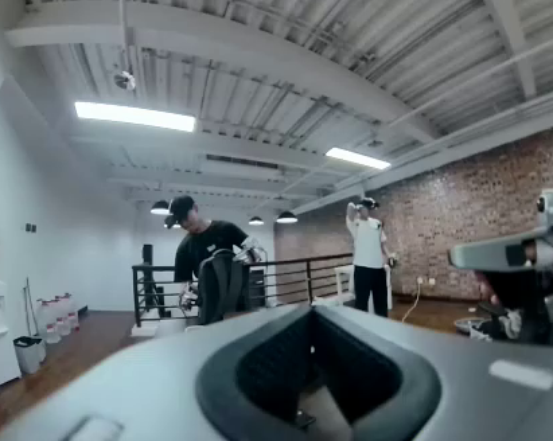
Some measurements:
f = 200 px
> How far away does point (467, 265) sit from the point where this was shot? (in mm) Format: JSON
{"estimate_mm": 126}
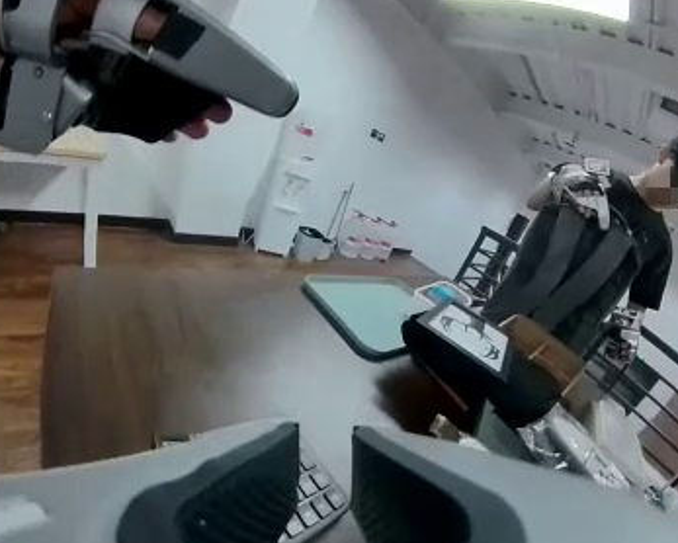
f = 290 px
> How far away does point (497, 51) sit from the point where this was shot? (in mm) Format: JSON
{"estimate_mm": 2727}
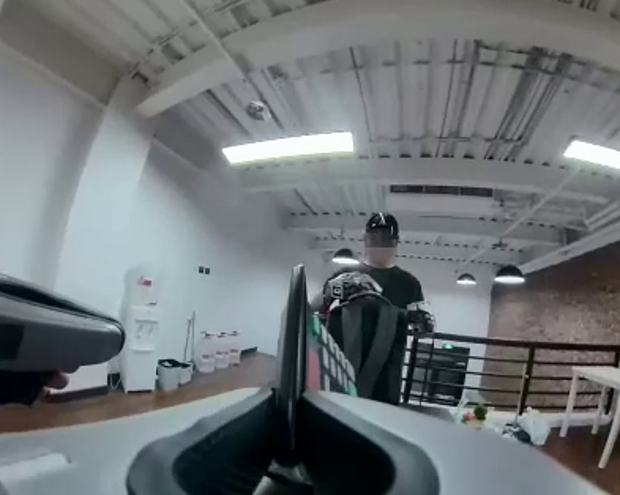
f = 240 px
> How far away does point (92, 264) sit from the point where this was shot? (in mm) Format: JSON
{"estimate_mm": 1445}
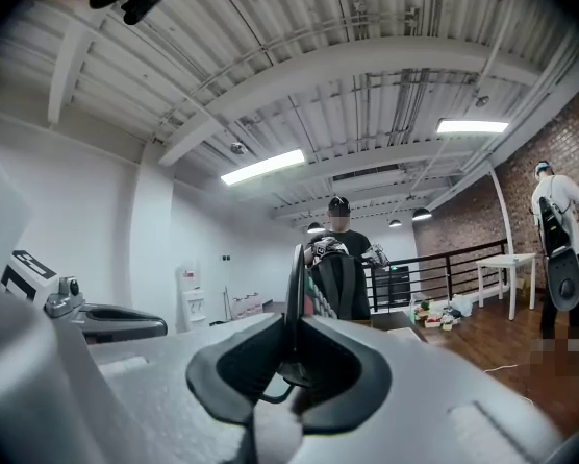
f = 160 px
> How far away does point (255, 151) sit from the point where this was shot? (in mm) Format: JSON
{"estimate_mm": 2299}
